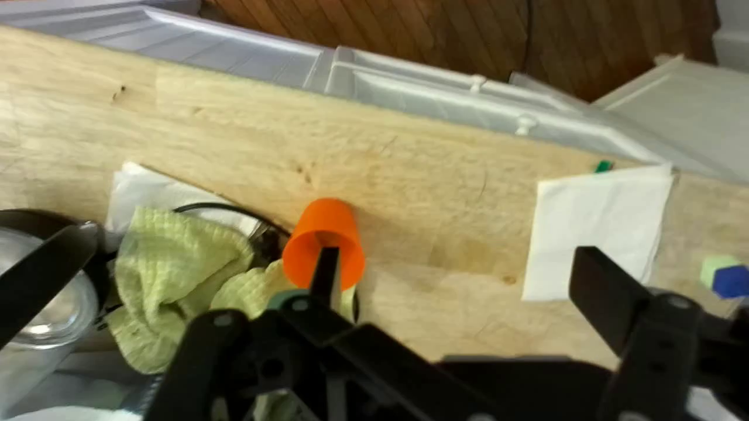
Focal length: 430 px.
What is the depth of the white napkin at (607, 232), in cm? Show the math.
Physical size: about 16.0 cm
Opposite edges: (530, 240), (661, 227)
Size in pixels = sqrt((661 - 530)^2 + (240 - 227)^2) = 132 px
Distance = focal length * physical size / size in pixels = 430 * 16.0 / 132 = 52.1 cm
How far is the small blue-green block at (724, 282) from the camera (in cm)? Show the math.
Physical size: about 5.4 cm
Opposite edges: (724, 255), (724, 299)
Size in pixels = 299 - 255 = 44 px
Distance = focal length * physical size / size in pixels = 430 * 5.4 / 44 = 52.8 cm
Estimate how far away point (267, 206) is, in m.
0.465
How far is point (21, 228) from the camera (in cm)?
40.5
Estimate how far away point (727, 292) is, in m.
0.535
